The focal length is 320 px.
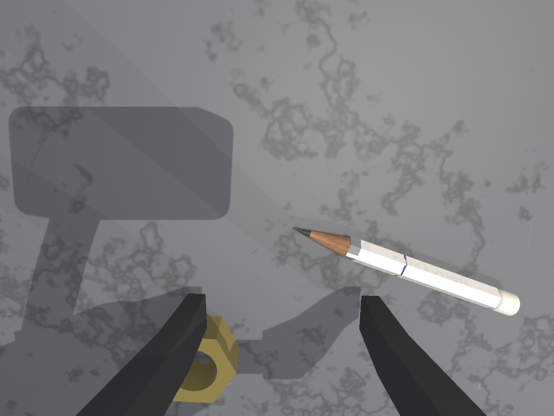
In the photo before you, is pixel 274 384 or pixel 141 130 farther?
pixel 274 384

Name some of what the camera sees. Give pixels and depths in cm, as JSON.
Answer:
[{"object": "pencil", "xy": [418, 272], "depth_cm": 13.7}, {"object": "nut", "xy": [205, 374], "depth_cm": 14.8}]

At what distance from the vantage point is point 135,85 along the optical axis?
126 millimetres

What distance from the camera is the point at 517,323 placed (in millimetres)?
155

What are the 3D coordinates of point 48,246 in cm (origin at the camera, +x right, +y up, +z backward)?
(-10.0, -1.7, -14.1)

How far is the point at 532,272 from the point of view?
5.85 inches

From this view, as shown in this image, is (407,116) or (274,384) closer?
(407,116)

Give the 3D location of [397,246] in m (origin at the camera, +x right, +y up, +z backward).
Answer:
(0.054, -0.018, -0.144)

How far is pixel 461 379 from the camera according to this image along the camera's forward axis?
0.530 ft

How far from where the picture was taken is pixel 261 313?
0.150m

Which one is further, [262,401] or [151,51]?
[262,401]

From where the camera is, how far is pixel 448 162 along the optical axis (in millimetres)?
136

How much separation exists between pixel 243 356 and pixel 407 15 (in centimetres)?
16.3

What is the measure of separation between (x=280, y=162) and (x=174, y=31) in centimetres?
6.4

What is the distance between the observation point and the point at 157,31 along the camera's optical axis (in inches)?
4.79

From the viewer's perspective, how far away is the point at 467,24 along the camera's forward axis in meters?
0.124

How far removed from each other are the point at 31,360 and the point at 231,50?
0.170 meters

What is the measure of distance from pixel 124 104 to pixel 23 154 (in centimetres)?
4.7
